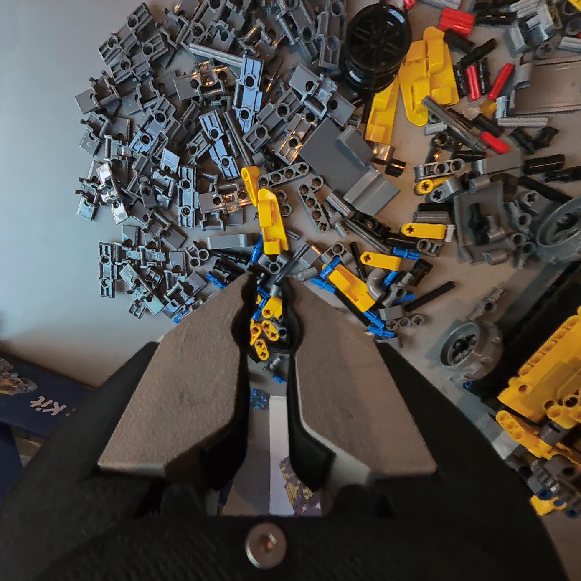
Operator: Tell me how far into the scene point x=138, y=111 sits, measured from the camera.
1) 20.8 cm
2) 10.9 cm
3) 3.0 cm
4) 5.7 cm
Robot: 1
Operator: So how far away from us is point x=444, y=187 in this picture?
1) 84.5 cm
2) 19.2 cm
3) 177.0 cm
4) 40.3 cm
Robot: 2
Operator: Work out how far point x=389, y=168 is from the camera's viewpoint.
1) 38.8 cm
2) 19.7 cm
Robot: 2
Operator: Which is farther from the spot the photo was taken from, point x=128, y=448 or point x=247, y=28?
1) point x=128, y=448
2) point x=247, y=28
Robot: 2
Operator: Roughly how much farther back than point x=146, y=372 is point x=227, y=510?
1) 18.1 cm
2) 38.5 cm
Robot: 1
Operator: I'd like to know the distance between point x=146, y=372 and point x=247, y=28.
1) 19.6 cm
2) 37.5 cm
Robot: 1
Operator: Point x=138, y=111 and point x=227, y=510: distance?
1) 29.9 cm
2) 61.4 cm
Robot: 1
